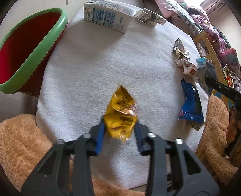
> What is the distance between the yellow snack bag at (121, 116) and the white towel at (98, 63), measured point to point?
The vector from the yellow snack bag at (121, 116) to the white towel at (98, 63) has a length of 9.2 cm.
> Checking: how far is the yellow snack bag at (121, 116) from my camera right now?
The estimated depth of the yellow snack bag at (121, 116) from the camera is 10.2 cm.
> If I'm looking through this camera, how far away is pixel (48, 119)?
In this image, the depth of pixel (48, 119) is roughly 9.7 cm.
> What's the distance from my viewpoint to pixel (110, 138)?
From the lens, pixel (110, 138) is about 12.2 cm away.
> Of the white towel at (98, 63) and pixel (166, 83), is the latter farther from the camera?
yes
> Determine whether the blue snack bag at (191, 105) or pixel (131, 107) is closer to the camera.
Checking the blue snack bag at (191, 105) against pixel (131, 107), the one with less depth is pixel (131, 107).
